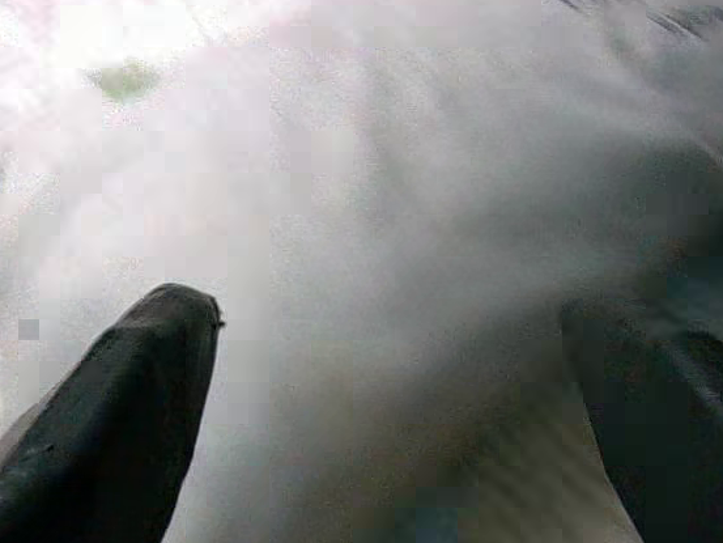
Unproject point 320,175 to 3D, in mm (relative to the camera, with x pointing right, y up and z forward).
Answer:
(-16, 37, 210)

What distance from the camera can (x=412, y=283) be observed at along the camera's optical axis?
0.618 feet

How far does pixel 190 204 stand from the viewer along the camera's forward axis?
207mm

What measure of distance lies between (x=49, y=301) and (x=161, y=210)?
0.057 m

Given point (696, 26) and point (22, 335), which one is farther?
point (696, 26)

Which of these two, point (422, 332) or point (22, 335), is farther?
point (22, 335)

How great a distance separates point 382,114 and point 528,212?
75 millimetres

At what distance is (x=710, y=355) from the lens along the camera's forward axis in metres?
0.071

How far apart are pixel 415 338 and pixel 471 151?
0.089 m

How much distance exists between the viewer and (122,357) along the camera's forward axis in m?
0.068

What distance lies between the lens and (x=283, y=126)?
0.228m

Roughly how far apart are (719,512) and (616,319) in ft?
0.099

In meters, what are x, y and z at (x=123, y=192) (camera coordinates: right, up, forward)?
(-0.099, 0.033, 0.222)

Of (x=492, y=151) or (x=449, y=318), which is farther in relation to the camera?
(x=492, y=151)

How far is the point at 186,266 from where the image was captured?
190mm

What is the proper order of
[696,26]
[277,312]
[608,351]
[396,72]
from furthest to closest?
[696,26] > [396,72] > [277,312] > [608,351]

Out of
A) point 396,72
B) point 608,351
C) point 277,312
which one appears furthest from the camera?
point 396,72

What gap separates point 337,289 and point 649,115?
18.6 cm

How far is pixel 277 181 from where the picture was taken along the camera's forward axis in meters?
0.209

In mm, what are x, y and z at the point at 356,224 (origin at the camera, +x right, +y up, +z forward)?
(-2, 17, 198)

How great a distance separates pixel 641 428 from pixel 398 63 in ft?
0.710

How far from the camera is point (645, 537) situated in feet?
0.255

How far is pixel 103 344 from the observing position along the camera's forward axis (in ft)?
0.235
